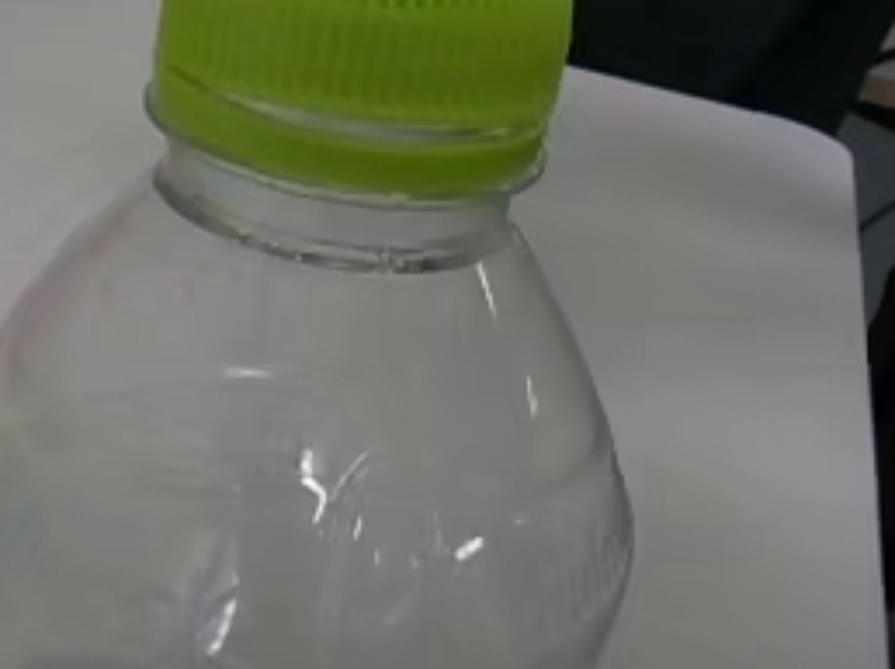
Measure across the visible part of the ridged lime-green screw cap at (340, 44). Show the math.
True span ≈ 3.0 cm
Edge pixels: (165, 15), (555, 80)
Span in pixels = √((555 - 165)² + (80 - 15)²) = 395 px
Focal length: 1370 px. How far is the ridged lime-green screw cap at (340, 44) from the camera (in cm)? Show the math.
Depth = focal length × true span / span in pixels = 1370 × 3.0 / 395 = 10.4 cm
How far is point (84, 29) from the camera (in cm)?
71.3
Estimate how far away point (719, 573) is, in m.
0.39
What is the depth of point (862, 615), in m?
0.39
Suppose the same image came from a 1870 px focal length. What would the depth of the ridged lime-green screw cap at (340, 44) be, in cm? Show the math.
Depth = focal length × true span / span in pixels = 1870 × 3.0 / 395 = 14.2 cm
